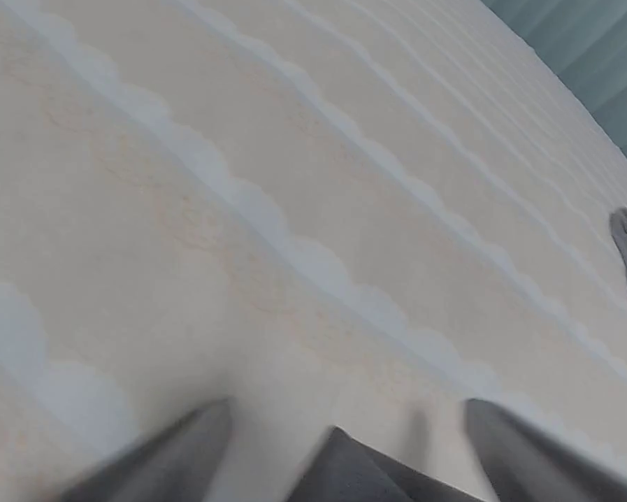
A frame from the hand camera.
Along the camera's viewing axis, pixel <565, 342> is 0.177m out.
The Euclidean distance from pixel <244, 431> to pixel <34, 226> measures 0.076m.
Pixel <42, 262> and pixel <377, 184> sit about 0.128m from each other.
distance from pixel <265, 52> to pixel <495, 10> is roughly 1.341m
